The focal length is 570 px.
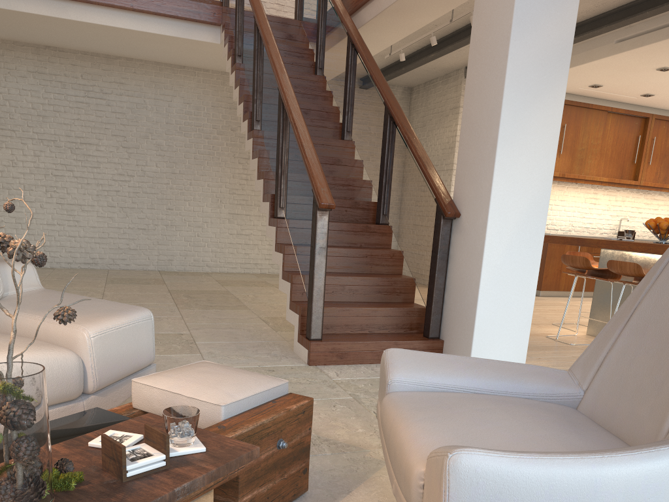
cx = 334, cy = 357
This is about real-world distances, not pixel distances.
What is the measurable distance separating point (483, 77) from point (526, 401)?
255 cm

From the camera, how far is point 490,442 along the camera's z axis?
4.78ft

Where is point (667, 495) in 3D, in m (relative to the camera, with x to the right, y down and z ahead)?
(0.73, 0.30, 1.25)

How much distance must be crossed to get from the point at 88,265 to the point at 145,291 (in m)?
2.26

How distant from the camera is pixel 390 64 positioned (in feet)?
25.8

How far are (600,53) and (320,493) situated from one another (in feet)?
20.9

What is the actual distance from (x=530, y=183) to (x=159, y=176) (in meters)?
6.15

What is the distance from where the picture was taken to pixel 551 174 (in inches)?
142

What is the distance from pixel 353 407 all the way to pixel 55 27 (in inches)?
249

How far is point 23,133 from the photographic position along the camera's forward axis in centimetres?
753

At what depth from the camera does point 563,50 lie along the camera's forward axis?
3.43 metres

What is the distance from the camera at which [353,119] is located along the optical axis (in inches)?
213

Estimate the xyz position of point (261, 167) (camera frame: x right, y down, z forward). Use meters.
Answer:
(-0.64, -1.68, 5.03)

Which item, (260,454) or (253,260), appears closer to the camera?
(260,454)

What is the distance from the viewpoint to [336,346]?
149 inches

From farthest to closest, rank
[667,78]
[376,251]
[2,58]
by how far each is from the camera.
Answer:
[2,58] → [667,78] → [376,251]

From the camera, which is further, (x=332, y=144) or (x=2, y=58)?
(x=2, y=58)

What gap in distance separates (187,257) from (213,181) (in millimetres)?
1195

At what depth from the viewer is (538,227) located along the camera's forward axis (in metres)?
3.68

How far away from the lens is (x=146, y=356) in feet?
8.23

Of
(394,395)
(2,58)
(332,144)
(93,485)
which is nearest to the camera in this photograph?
(93,485)

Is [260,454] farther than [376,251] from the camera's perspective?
No

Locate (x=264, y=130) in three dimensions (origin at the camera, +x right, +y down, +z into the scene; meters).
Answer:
(-0.61, -1.98, 4.97)
